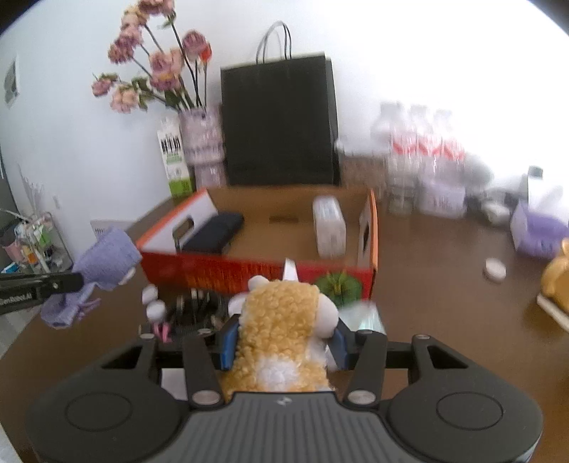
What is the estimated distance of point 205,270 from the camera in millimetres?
321

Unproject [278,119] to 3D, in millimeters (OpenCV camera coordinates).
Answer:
(-15, -297, 518)

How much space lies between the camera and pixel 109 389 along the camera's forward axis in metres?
0.051

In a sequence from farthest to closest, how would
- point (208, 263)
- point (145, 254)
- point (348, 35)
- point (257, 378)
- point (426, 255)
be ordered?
point (348, 35) → point (426, 255) → point (145, 254) → point (208, 263) → point (257, 378)

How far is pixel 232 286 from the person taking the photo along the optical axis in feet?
1.068

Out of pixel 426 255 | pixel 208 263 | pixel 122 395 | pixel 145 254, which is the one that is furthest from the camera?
pixel 426 255

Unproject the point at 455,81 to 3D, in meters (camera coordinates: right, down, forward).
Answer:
(0.397, -0.408, 0.416)

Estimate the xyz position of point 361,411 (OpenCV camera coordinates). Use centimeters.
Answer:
(1.8, 3.6, 5.3)

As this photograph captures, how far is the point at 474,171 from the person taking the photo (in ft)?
1.550

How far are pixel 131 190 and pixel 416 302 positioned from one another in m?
1.044

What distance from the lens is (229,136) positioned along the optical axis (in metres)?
0.572

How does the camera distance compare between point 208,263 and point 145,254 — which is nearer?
point 208,263

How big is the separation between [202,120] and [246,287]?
1.505ft

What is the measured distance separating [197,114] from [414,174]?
521mm

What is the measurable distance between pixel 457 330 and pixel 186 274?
353 millimetres

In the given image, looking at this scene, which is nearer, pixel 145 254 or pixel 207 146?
pixel 145 254

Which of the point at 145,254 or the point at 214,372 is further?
the point at 145,254

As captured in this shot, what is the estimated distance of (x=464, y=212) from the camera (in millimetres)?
490

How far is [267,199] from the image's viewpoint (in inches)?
19.60

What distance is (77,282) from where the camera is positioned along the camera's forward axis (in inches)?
6.72

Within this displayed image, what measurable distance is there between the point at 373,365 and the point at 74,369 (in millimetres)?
378

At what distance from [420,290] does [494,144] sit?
488mm

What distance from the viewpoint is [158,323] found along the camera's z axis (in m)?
0.284
